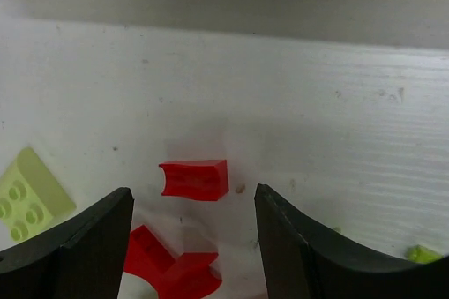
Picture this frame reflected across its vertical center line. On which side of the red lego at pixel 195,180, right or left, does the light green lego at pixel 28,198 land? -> right
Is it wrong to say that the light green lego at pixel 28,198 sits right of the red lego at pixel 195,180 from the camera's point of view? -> yes
